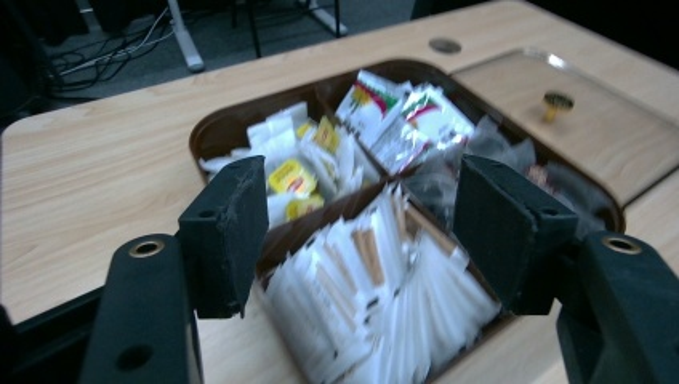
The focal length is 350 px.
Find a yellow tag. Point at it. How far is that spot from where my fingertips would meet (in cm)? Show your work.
Where the fingertips would meet: at (355, 177), depth ≈ 10.8 cm
Yellow tag: at (290, 180), depth ≈ 27.2 cm
Ahead = object depth − fingertip depth = 27.2 − 10.8 = 16.4 cm
Right of the fingertips ≈ -4.3 cm
Down from the fingertips ≈ -0.5 cm
Straight-line distance = √(ahead² + right² + down²) = √(16.4² + (-4.3)² + (-0.5)²) = 17.0 cm
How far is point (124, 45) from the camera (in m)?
1.765
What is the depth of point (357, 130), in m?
0.329
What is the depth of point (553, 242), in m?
0.074
